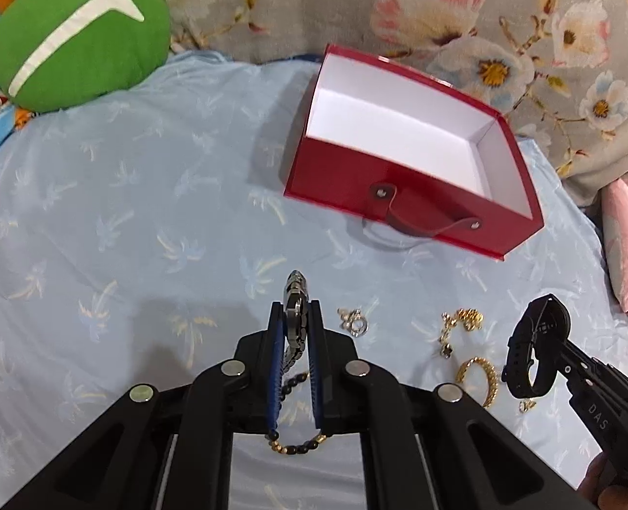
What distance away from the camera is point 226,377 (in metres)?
0.072

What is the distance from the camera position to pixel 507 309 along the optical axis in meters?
0.334

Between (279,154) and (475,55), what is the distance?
1.390 feet

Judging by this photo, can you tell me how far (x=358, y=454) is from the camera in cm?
20.6

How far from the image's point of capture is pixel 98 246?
24.1cm

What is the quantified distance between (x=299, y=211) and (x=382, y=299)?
0.431 ft

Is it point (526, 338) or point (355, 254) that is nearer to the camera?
point (526, 338)

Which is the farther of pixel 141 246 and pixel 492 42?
pixel 492 42

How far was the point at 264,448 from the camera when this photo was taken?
0.193 meters

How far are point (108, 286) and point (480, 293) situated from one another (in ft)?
1.347

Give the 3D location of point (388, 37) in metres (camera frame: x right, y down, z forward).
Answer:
(0.140, -0.382, 0.422)

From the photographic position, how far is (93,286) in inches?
8.61

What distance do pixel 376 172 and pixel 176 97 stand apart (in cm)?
33.7

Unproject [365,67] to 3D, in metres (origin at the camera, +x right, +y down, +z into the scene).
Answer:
(0.086, -0.294, 0.406)

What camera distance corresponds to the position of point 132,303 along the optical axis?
0.225 metres

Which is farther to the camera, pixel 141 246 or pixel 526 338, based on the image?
pixel 141 246

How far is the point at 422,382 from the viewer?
25.5cm

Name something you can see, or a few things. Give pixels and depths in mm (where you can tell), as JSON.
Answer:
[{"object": "gold bracelet", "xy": [481, 379]}, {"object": "open red box", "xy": [397, 193], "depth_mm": 311}, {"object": "green round cushion", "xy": [76, 36], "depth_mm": 269}, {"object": "silver metal watch", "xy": [295, 305]}, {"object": "silver ring", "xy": [355, 322]}]
